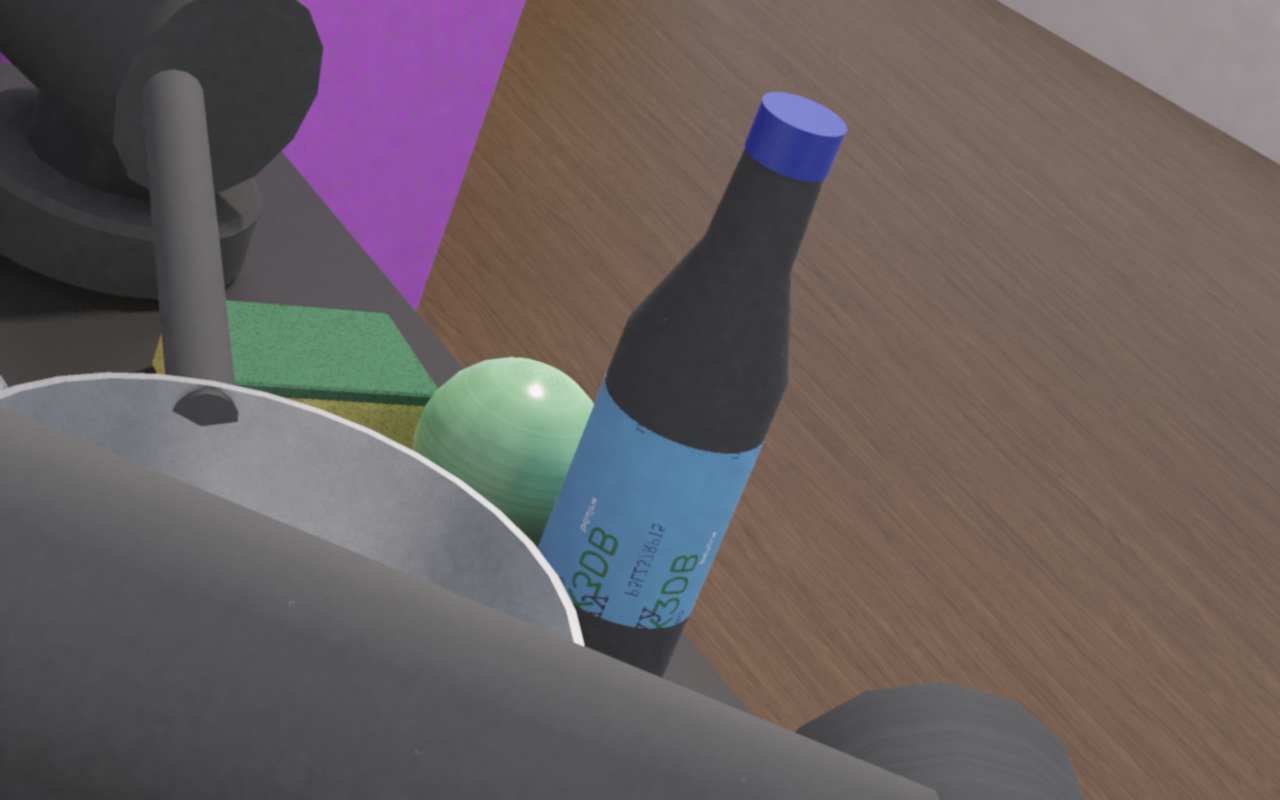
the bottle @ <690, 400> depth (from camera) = 38 inches
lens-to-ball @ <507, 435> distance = 41 inches
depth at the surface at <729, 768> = 22 inches
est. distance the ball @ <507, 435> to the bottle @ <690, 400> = 4 inches
